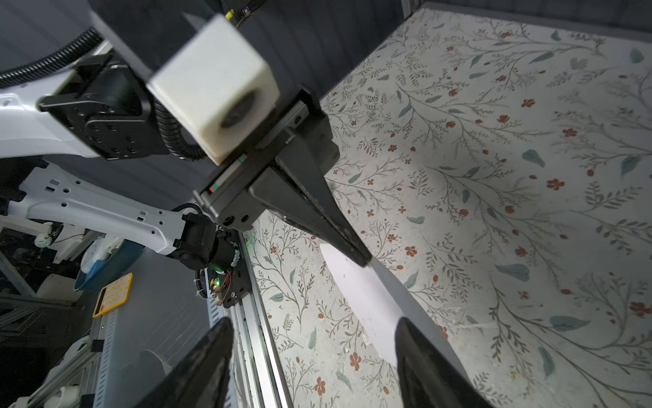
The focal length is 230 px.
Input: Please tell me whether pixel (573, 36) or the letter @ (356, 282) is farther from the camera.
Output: That's pixel (573, 36).
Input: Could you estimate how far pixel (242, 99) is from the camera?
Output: Looks like 74 mm.
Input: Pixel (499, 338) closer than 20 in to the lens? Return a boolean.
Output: true
